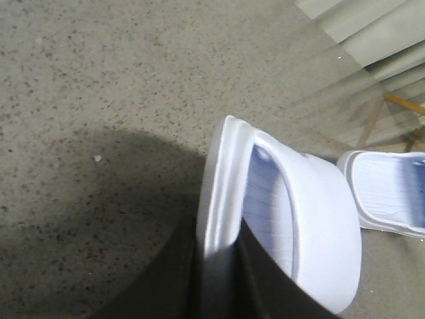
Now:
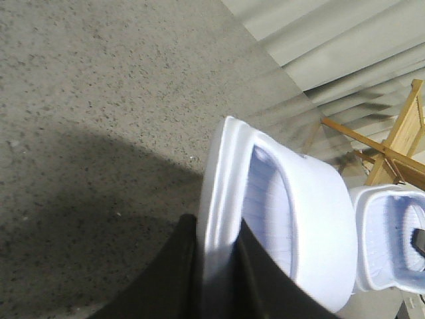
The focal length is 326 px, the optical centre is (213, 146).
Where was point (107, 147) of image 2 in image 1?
[174, 153]
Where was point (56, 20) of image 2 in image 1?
[120, 35]
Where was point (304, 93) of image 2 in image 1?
[365, 69]
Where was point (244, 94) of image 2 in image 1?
[300, 79]
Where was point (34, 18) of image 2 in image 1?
[102, 36]
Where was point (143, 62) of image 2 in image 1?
[201, 63]
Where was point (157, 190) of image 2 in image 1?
hidden
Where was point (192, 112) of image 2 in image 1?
[250, 107]
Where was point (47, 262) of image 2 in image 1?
[132, 267]
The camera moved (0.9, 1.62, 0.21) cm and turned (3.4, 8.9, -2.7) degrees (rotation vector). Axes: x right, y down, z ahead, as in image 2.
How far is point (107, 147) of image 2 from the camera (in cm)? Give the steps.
Match in image 1: (174, 153)
Lens distortion: small
With the camera's turn undone = (174, 153) rotated by (-3.4, -8.9, 2.7) degrees = (120, 170)
Shift in y = 170 - 147 = 23 px
Pixels from centre = 170 - 146 = 24 px
Depth = (focal length * move down - pixels from centre * move ahead) / shift = (326 * 1.62 - 24 * 0.21) / 23 = (528.12 - 5.04) / 23 = 523.08 / 23 = 22.7 cm
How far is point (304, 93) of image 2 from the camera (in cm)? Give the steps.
Match in image 1: (365, 69)
Lens distortion: small
With the camera's turn undone = (365, 69) rotated by (-3.4, -8.9, 2.7) degrees = (308, 99)
Shift in y = 99 - 93 = 6 px, too small to triangulate
Depth ~ 95.1 cm
